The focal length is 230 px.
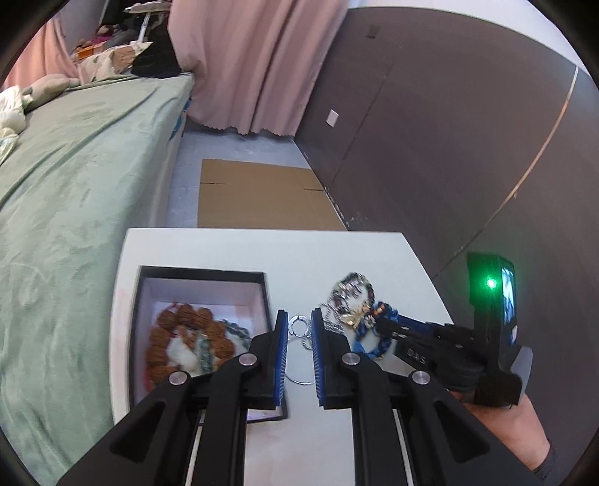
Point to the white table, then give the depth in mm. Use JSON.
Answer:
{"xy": [262, 250], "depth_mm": 279}

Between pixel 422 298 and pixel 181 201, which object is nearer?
pixel 422 298

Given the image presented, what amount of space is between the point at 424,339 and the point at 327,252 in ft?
0.59

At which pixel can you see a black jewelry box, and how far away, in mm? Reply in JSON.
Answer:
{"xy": [202, 278], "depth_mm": 172}

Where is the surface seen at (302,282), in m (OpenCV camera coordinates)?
(0.003, 0.031, 0.269)

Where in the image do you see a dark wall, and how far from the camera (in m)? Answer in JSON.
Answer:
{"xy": [449, 131], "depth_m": 0.565}

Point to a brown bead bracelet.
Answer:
(177, 325)

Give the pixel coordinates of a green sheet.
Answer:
(75, 168)

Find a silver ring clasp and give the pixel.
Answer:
(298, 324)

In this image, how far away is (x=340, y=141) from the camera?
1118mm

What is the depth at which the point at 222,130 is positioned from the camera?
4.723ft

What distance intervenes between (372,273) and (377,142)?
0.81 m

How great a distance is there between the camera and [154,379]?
13.1cm

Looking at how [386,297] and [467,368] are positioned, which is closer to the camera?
[467,368]

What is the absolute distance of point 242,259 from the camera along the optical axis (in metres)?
0.26

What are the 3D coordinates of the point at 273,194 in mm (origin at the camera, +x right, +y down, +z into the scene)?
(-133, -307, 1116)

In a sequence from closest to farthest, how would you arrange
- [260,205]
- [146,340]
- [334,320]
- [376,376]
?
1. [376,376]
2. [146,340]
3. [334,320]
4. [260,205]

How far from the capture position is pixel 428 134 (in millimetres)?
644

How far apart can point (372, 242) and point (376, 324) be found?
158 mm

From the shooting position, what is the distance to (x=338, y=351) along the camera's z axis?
0.09 metres

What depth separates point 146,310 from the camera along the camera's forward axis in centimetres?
15.6

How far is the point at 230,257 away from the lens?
0.843 ft

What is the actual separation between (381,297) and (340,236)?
0.364ft
